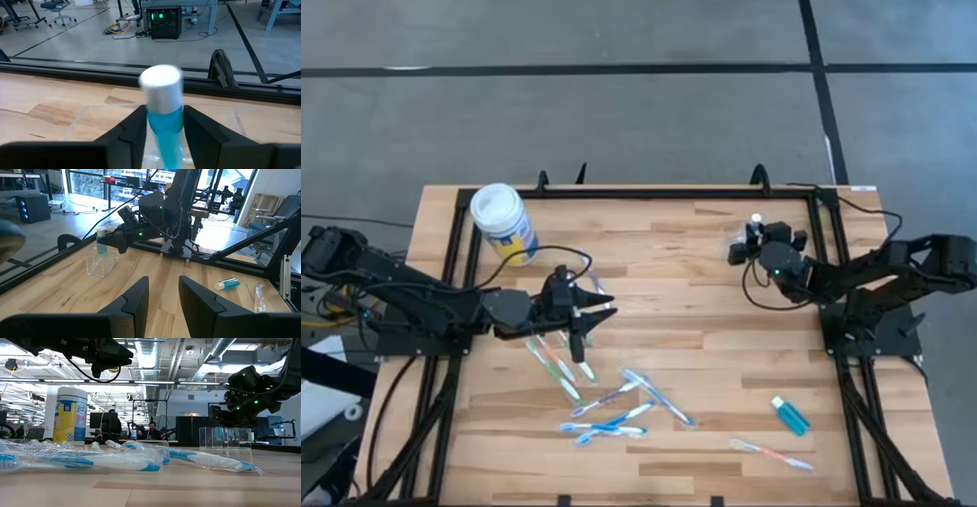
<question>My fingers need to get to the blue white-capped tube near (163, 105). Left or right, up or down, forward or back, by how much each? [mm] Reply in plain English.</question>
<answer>The end effector reaches the blue white-capped tube near (163, 105) with its fingertips after moving 3 mm left, 13 mm up and 17 mm back.</answer>
